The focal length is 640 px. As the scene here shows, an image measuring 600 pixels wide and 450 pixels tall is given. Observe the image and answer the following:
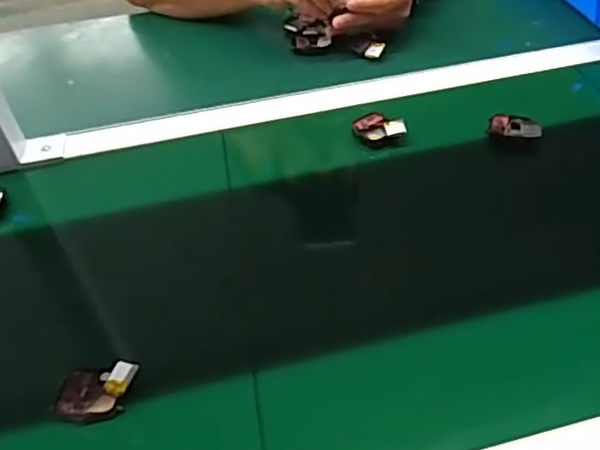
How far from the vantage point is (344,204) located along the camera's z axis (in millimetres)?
1185

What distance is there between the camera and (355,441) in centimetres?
40.7

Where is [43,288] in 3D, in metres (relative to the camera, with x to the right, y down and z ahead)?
(-0.282, 0.067, 0.767)

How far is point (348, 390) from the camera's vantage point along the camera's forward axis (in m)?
0.425

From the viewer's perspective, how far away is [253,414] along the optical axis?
1.448ft

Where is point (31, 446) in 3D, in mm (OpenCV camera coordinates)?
(-170, 141, 455)

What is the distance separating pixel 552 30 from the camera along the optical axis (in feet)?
2.479

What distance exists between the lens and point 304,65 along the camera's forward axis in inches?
30.08

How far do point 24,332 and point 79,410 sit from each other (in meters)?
0.337

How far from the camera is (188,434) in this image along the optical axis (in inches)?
17.36

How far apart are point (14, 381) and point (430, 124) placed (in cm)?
54.0

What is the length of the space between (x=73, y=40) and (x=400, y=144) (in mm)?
483

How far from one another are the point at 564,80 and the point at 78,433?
577 millimetres

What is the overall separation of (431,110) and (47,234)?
43.6cm

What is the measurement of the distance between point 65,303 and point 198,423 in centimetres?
41.3

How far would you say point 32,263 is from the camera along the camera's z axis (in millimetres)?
739

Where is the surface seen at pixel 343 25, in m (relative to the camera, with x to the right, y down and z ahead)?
(0.053, -0.235, 0.730)

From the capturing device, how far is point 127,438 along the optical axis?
448mm
